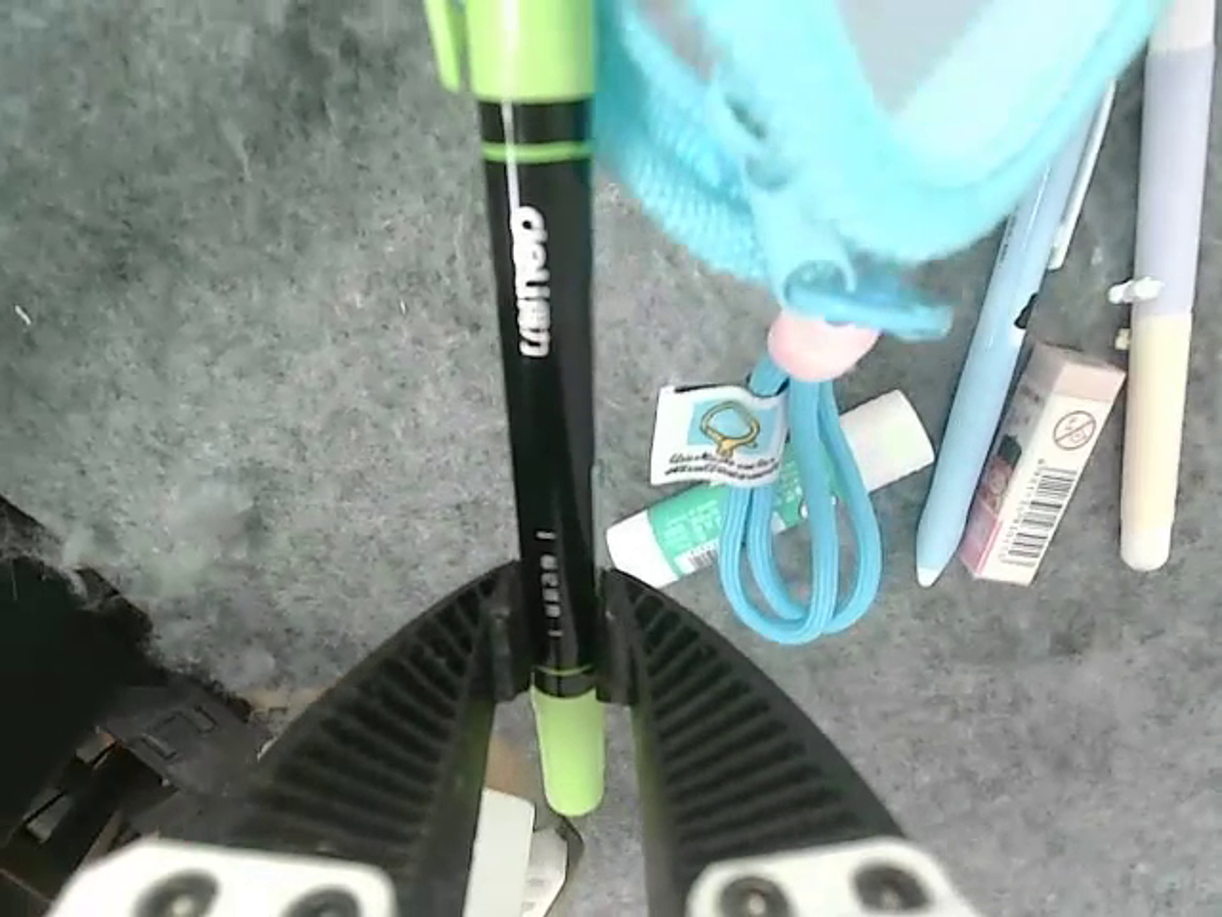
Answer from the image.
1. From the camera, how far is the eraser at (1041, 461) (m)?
0.207 m
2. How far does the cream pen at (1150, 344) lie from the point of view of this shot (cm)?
20.2 cm
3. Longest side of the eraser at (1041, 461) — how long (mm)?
60 mm
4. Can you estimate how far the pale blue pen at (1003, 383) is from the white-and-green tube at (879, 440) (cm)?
3.3 cm
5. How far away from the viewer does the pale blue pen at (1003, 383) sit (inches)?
8.0 in
